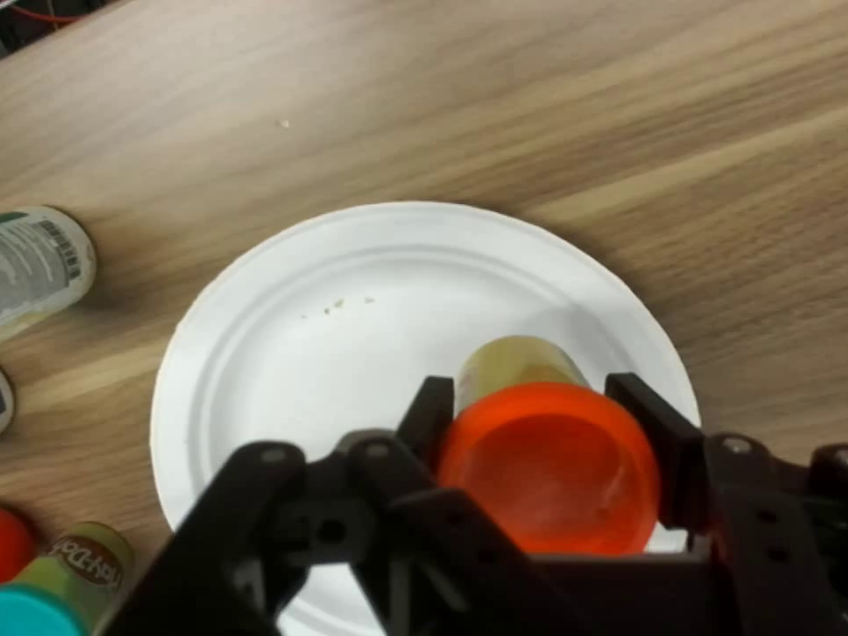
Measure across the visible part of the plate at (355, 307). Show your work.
Real size: about 19.5 cm
Edges: (155, 389), (633, 294)
Apparent size = sqrt((633 - 155)^2 + (389 - 294)^2) = 487 px
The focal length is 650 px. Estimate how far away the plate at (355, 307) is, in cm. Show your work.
Distance = focal length * real size / apparent size = 650 * 19.5 / 487 = 26.0 cm
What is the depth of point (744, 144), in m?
0.225
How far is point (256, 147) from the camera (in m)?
0.244
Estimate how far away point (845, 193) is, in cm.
22.7
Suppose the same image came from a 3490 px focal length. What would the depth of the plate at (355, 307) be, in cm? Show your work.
Distance = focal length * real size / apparent size = 3490 * 19.5 / 487 = 139.7 cm
